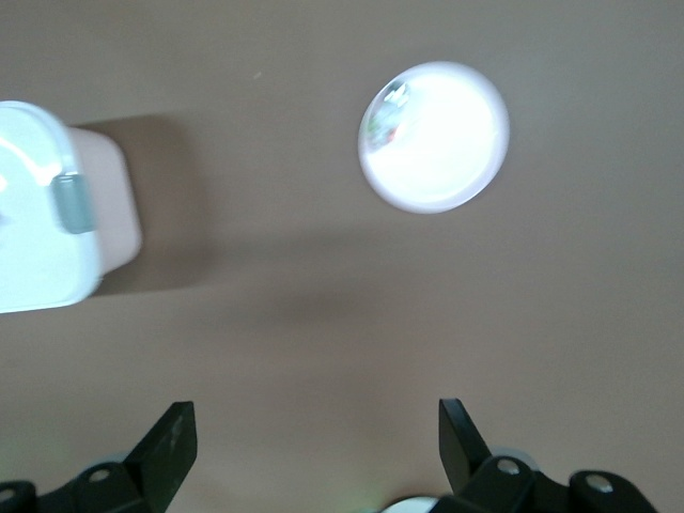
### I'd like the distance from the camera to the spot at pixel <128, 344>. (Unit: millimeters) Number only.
669

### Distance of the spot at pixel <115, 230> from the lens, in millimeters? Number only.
549

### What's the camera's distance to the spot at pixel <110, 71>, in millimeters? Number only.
578

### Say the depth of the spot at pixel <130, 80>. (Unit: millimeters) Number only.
577

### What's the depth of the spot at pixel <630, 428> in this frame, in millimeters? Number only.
607

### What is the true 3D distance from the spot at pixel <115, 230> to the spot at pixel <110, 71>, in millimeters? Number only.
230

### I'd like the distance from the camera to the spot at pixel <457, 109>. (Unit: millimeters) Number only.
536

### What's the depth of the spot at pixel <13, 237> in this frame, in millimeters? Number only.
479

